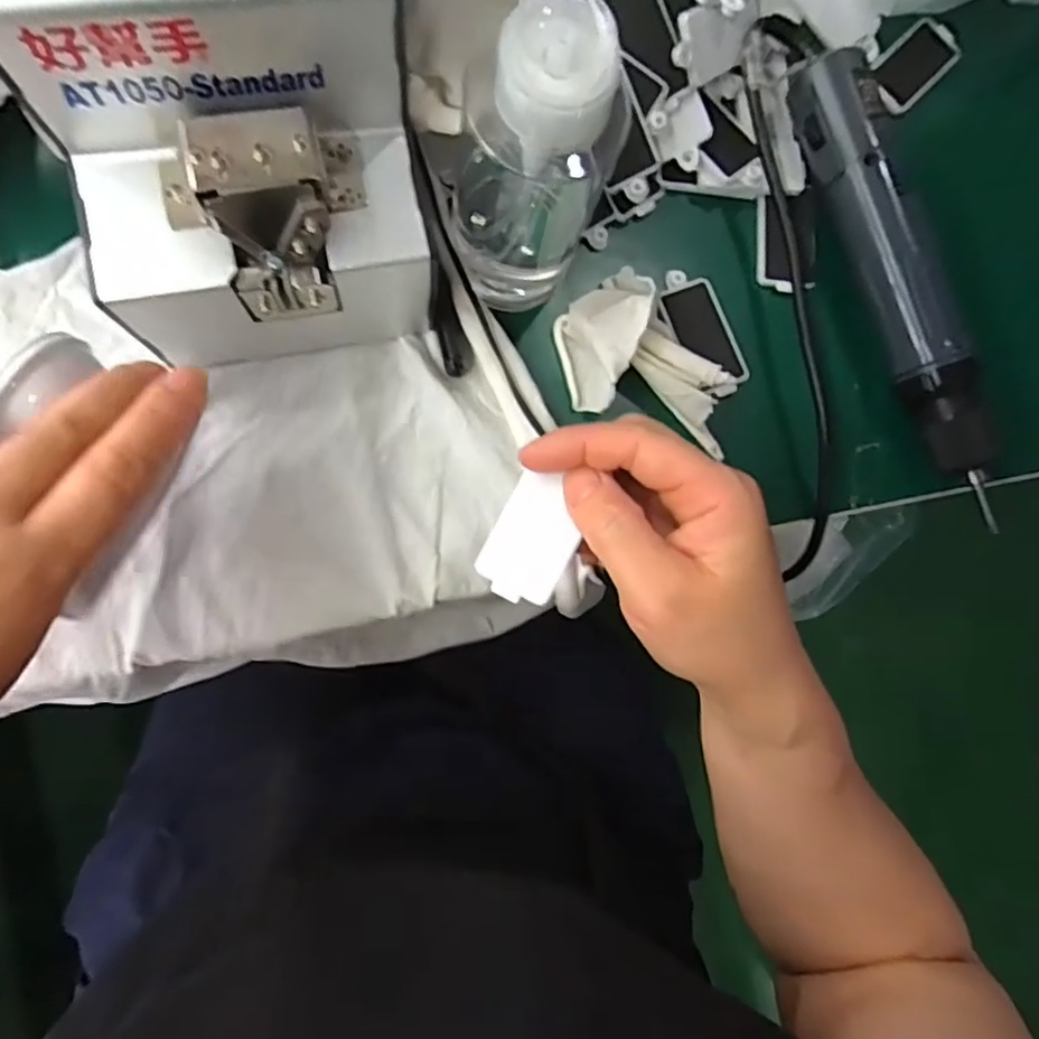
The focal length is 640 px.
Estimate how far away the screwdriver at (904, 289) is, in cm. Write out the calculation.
Edges: (816, 56), (995, 532)
Physical size across the line of sight ≈ 27.3 cm
Apparent size = sqrt((995 - 816)^2 + (532 - 56)^2) = 509 px
Distance = focal length * physical size / apparent size = 640 * 27.3 / 509 = 34.3 cm
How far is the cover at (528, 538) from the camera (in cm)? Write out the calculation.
Edges: (560, 475), (497, 595)
Physical size across the line of sight ≈ 5.4 cm
Apparent size = sqrt((560 - 497)^2 + (595 - 475)^2) = 136 px
Distance = focal length * physical size / apparent size = 640 * 5.4 / 136 = 25.4 cm
